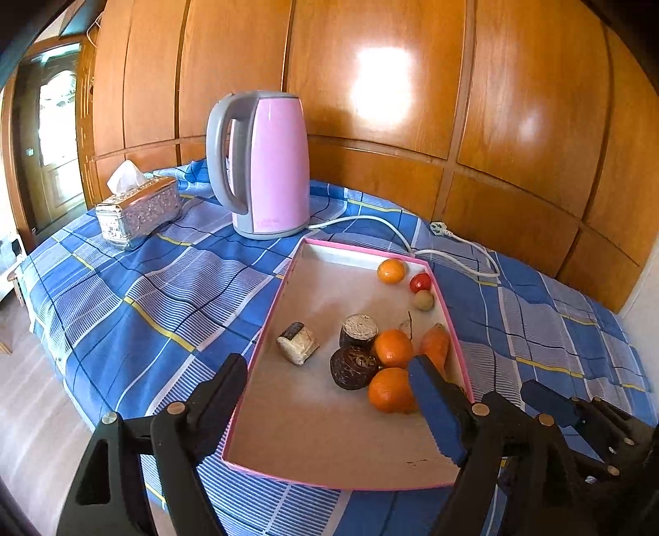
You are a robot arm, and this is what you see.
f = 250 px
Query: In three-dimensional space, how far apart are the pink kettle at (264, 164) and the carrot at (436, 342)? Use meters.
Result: 0.32 meters.
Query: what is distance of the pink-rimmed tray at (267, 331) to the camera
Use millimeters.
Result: 220 millimeters.
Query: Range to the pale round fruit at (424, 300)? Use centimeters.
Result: 29 centimeters.
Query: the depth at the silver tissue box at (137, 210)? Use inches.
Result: 14 inches.
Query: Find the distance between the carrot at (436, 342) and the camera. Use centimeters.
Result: 23 centimeters.
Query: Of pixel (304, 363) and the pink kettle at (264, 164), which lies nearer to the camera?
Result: Pixel (304, 363).
